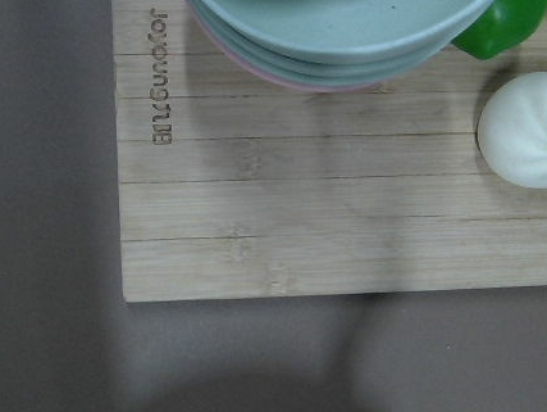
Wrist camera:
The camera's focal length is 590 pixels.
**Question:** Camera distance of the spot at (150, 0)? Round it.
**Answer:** 30 cm

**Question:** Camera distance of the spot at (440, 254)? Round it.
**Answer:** 33 cm

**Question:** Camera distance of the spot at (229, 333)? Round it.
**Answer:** 33 cm

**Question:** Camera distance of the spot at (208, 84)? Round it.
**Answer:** 31 cm

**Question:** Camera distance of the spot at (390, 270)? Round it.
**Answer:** 33 cm

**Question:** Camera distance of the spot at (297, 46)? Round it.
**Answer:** 20 cm

